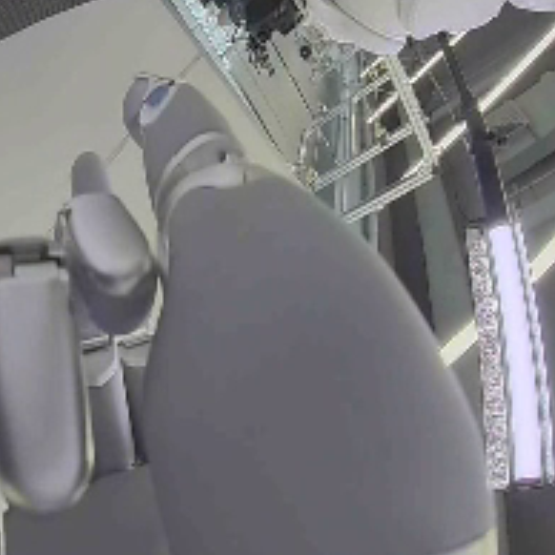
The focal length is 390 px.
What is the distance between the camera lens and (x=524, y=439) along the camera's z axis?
532 millimetres

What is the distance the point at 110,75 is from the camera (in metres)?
1.144

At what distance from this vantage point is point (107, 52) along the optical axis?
1.127 m

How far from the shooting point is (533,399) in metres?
0.545

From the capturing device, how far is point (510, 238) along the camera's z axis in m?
0.640
